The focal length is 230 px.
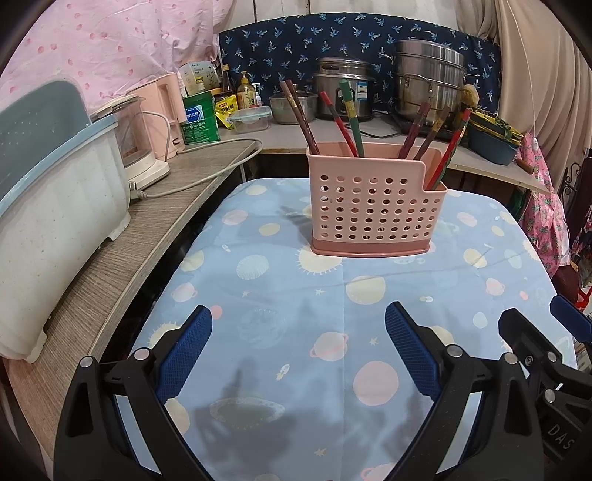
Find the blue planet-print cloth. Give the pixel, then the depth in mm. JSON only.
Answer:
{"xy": [333, 318], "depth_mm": 248}

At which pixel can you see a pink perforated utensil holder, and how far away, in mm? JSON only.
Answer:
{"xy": [374, 211], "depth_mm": 268}

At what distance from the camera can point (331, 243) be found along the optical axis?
1.029ft

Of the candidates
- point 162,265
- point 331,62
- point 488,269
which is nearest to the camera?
point 488,269

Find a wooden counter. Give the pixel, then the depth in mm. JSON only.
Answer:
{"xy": [122, 259], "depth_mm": 254}

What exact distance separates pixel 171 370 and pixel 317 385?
0.17 metres

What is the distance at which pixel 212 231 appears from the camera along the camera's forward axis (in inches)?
14.96

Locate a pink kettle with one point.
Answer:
(162, 111)

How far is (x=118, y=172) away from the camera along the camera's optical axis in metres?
0.26

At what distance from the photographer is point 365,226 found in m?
0.28

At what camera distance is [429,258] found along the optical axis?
298 millimetres

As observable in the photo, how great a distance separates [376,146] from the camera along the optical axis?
0.893 feet

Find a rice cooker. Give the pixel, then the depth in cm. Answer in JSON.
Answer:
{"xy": [328, 84], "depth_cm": 69.1}

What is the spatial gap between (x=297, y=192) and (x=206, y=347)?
33.5cm

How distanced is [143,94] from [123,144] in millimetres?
152

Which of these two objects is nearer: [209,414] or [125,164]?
[209,414]

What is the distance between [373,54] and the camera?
74.4cm

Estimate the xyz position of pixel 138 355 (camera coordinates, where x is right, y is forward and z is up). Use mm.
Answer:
(-60, 62, -44)

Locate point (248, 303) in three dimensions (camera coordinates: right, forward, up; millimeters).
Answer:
(-60, 269, -79)

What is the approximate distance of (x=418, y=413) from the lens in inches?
5.89

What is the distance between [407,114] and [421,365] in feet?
2.80

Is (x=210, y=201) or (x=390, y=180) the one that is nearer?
(x=390, y=180)
